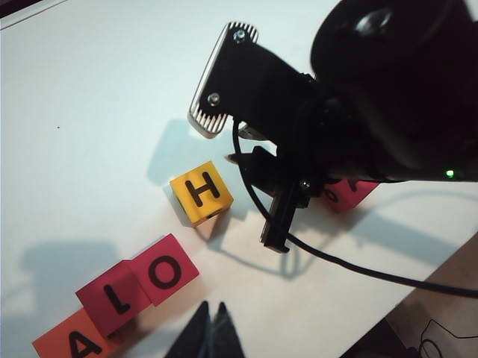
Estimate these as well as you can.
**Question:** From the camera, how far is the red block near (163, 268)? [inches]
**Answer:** Estimated at 13.2 inches.

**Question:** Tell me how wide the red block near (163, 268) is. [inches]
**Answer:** About 2.0 inches, judging by the image.

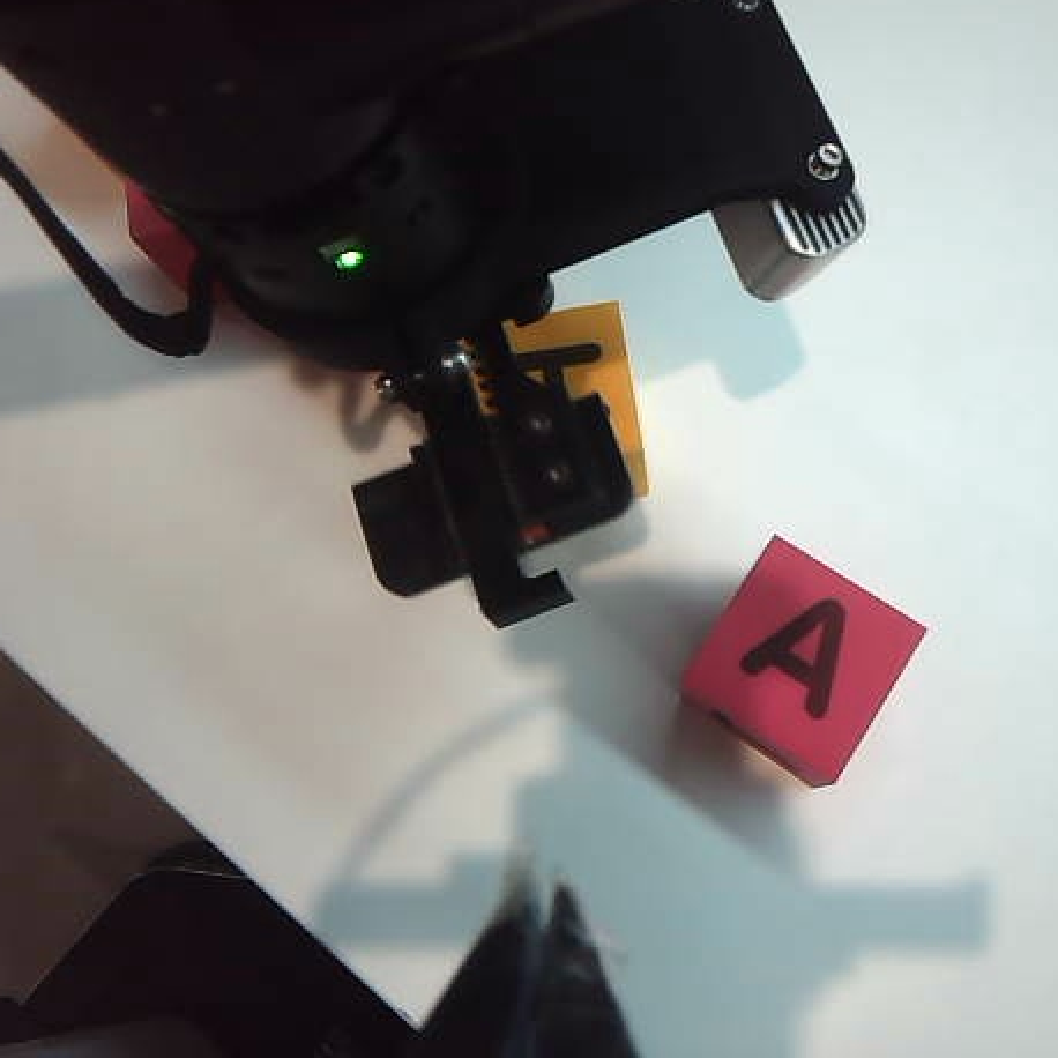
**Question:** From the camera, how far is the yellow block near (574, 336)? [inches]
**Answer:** Estimated at 12.6 inches.

